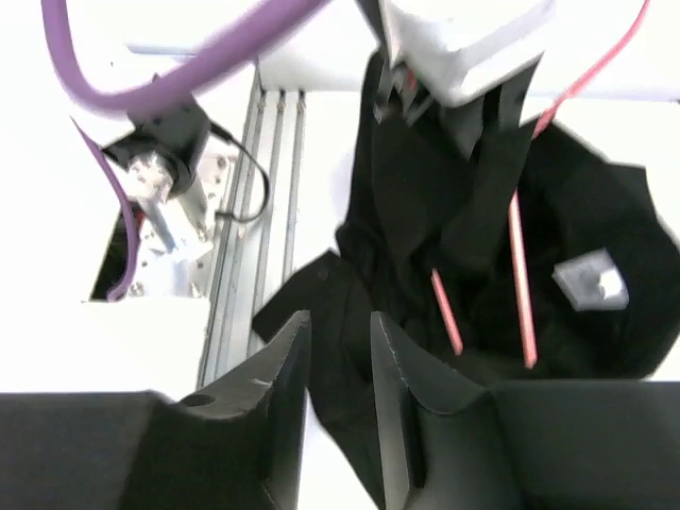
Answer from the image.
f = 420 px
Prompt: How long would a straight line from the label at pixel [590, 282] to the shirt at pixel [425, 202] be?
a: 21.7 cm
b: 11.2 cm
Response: b

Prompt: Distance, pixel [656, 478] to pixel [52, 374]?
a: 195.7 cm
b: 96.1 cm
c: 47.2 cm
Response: c

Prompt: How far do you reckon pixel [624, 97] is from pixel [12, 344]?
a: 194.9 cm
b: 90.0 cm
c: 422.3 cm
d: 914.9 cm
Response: b

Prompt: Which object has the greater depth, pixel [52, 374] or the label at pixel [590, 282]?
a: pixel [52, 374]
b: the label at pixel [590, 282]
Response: a

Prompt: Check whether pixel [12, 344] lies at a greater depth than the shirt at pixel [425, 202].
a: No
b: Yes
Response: b

